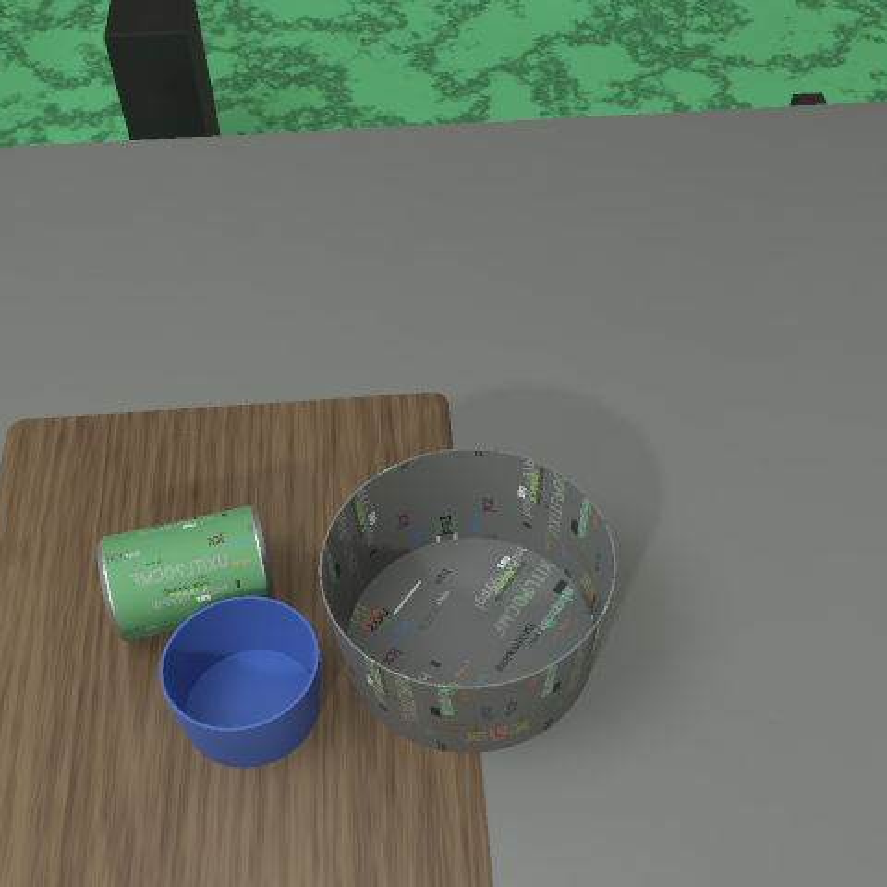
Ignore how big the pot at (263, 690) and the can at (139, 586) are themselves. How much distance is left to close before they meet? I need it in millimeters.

Approx. 9 mm.

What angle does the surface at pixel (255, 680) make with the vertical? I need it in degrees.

Approx. 90 degrees.

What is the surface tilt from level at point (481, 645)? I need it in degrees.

Approx. 0 degrees.

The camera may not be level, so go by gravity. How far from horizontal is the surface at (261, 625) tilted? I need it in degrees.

Approx. 85 degrees.

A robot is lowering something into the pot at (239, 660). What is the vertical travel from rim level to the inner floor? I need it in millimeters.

Approx. 56 mm.

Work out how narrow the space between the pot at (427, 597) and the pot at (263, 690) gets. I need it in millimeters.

Approx. 12 mm.

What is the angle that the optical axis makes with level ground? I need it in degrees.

Approx. 49 degrees.

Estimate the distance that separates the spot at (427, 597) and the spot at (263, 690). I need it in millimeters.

Approx. 132 mm.

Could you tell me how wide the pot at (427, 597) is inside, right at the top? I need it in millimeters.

Approx. 191 mm.

